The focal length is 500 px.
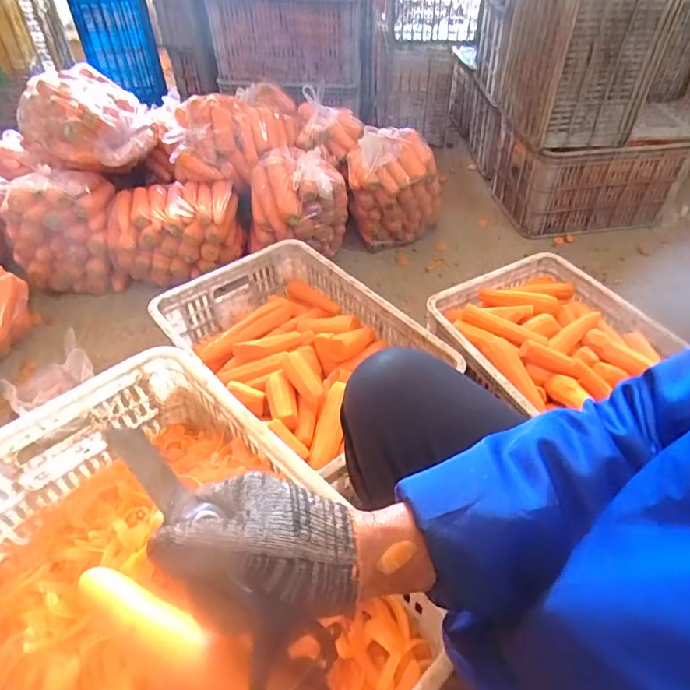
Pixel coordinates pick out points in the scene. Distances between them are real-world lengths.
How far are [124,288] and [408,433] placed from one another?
123.7 cm

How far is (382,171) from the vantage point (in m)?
1.358

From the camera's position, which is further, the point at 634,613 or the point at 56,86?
the point at 56,86

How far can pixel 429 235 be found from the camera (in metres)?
1.568

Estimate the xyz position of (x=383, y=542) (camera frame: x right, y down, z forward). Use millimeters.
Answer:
(25, 123, 313)

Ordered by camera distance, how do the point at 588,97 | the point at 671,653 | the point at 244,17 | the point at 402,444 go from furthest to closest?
the point at 244,17 → the point at 588,97 → the point at 402,444 → the point at 671,653

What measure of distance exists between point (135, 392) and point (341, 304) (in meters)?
0.429

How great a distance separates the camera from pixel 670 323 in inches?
54.76

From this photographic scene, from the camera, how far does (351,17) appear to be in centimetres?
197.2

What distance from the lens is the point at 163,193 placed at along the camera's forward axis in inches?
55.25

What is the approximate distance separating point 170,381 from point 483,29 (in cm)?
188.3

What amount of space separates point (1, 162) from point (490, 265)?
59.19 inches

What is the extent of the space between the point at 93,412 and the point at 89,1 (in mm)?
2353

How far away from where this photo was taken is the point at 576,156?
1.385 metres

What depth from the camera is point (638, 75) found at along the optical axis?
1.230 metres

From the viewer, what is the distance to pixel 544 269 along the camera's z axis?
3.400 ft

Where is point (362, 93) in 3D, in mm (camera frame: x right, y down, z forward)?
(80, -1100, 2168)

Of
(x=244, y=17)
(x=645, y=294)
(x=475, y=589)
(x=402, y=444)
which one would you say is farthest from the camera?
(x=244, y=17)

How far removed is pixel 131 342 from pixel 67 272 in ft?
1.087

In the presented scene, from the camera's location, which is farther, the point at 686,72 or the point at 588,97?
the point at 686,72

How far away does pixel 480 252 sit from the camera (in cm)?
151.4

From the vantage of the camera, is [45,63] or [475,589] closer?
[475,589]

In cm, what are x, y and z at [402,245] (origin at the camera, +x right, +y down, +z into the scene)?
(18.1, -30.9, 154.4)
